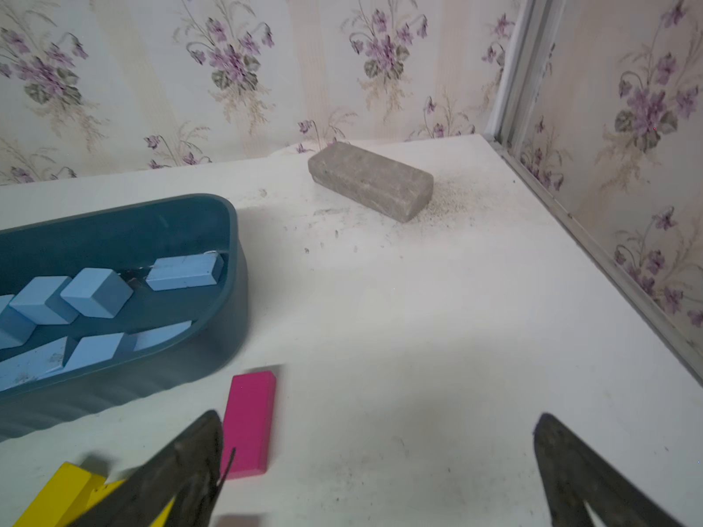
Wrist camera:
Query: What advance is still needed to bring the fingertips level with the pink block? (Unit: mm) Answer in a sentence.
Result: The remaining forward travel before the fingers are even with the pink block is 70 millimetres.
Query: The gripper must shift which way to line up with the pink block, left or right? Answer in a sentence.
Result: The pink block is positioned to the gripper's left.
